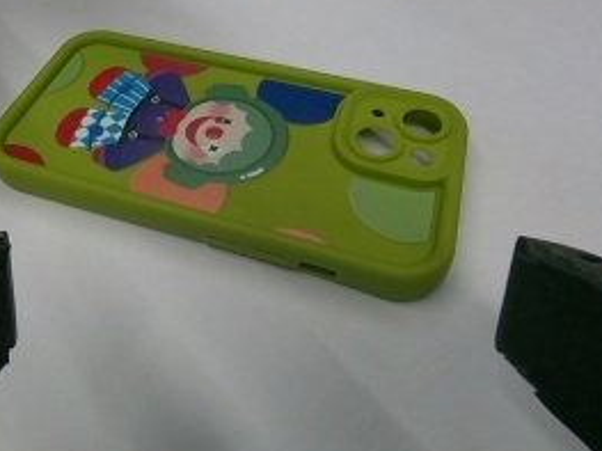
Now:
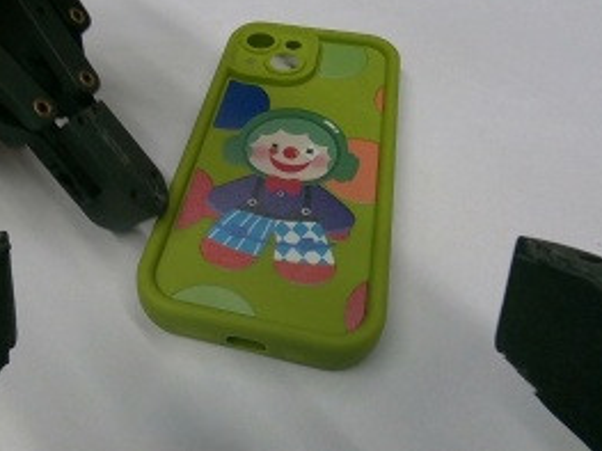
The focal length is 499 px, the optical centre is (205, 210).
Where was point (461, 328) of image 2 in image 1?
hidden
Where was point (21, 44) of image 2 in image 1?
moved
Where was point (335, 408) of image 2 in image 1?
[401, 342]
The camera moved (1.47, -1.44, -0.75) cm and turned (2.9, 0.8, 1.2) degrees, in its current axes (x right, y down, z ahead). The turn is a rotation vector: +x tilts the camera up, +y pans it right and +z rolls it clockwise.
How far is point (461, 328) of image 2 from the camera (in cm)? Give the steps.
Match in image 1: hidden, so can't triangulate
Depth by eye ≈ 14.9 cm
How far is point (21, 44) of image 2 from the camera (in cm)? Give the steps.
Match in image 1: it moved, so can't triangulate
Depth by eye ≈ 15.8 cm
